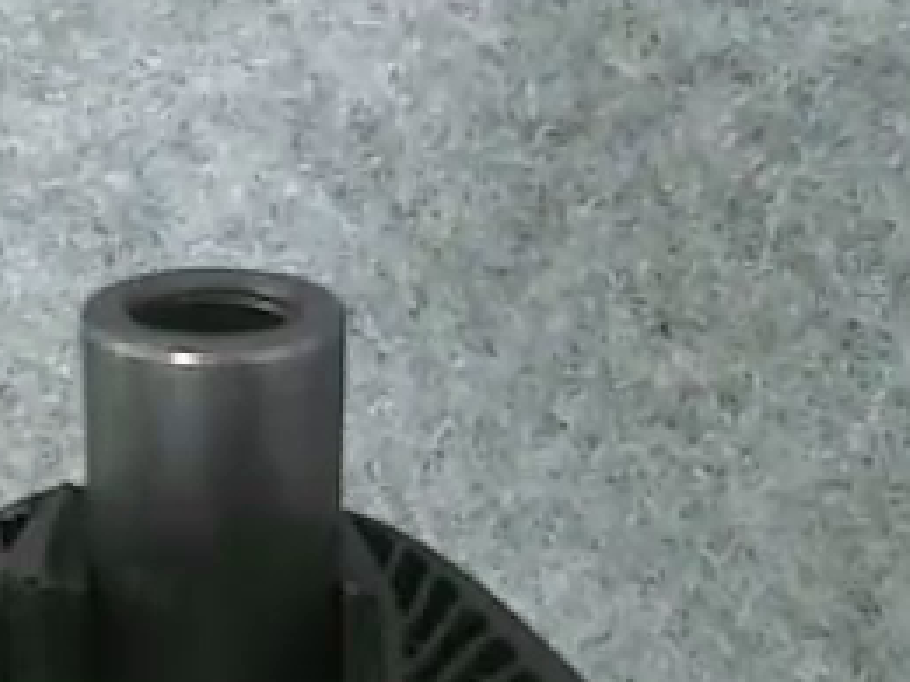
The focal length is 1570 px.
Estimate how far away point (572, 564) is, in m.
0.21
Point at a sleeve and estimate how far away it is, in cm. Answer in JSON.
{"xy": [208, 463], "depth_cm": 11.6}
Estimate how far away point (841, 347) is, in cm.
21.4
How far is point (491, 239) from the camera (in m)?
0.22
